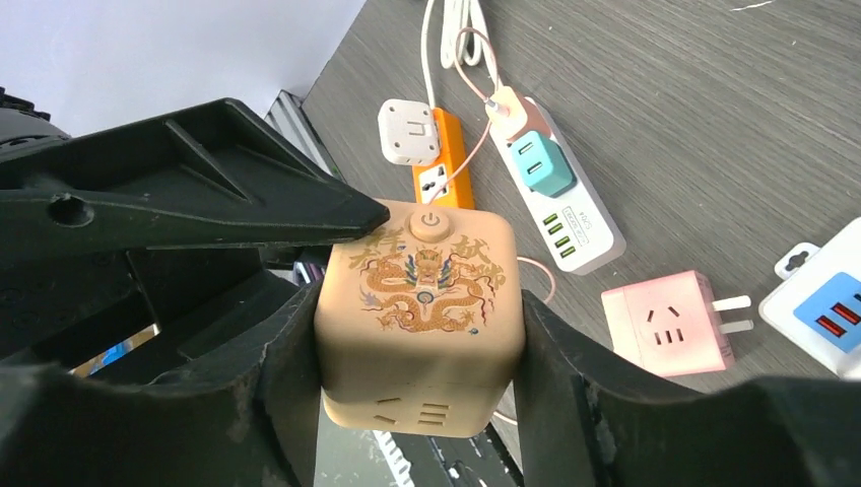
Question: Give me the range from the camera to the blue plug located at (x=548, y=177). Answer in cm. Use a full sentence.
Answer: Along the camera's viewing axis, the blue plug located at (x=548, y=177) is 31.8 cm out.

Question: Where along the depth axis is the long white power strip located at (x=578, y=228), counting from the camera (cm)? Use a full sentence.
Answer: The long white power strip located at (x=578, y=228) sits 34.2 cm from the camera.

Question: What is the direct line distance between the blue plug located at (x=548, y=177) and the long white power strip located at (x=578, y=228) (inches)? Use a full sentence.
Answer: The distance from the blue plug located at (x=548, y=177) to the long white power strip located at (x=578, y=228) is 2.1 in.

